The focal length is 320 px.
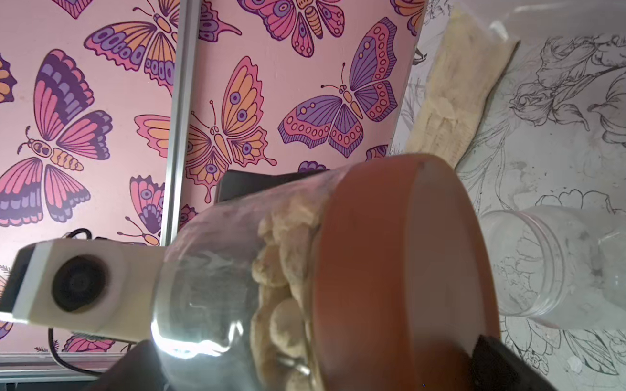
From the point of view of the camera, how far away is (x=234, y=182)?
0.582 feet

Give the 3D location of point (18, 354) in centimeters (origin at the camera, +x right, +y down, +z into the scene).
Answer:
(-60.3, 30.2, 68.2)

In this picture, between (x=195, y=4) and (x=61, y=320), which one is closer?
(x=61, y=320)

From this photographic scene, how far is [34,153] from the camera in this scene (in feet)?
1.83

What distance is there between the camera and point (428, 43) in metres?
0.52

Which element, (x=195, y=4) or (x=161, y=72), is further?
(x=161, y=72)

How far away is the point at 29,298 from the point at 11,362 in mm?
797

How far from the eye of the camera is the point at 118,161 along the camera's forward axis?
0.59 meters

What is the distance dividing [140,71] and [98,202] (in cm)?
24.5

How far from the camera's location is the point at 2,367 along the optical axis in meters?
0.66

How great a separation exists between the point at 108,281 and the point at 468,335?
5.42 inches

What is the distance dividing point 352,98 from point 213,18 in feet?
0.95

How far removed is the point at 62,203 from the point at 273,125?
1.345 feet

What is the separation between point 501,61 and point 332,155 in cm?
36.2

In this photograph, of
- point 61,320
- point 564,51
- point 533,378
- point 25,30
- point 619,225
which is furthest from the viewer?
point 25,30

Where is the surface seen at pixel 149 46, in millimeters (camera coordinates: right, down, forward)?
(-277, -236, 533)

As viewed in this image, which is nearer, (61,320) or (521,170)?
(61,320)

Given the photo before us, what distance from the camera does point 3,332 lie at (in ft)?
2.16

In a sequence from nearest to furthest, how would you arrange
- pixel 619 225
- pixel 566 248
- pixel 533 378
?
pixel 533 378
pixel 566 248
pixel 619 225

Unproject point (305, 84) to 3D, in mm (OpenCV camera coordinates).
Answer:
(-15, -201, 611)

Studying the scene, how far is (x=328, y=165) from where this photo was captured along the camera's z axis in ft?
2.24

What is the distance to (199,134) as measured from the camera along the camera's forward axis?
0.60m

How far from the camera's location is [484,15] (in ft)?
0.29
